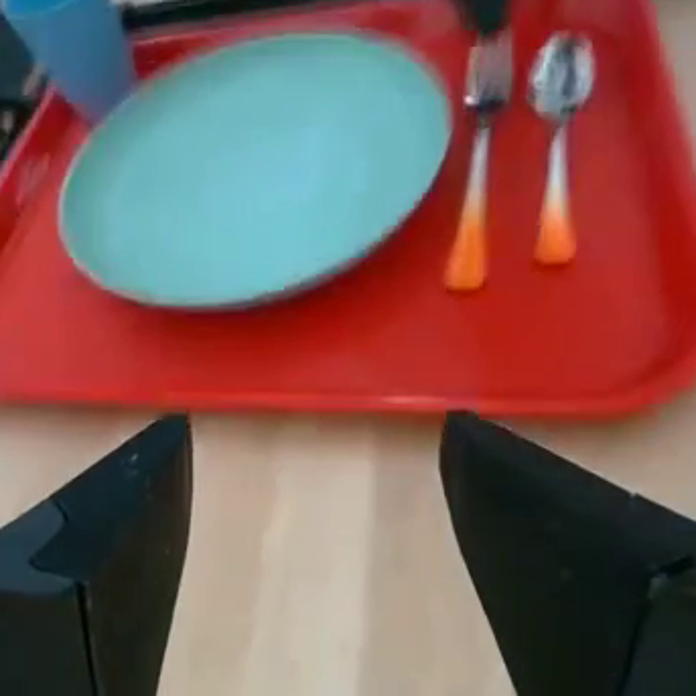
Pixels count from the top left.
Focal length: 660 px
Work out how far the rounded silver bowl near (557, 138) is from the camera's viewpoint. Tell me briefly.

Depth: 38.6 centimeters.

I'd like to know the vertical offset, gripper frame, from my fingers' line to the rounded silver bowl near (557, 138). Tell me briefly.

It's 3.4 centimeters up.

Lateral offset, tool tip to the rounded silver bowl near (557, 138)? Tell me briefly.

16.5 centimeters to the right, more or less.

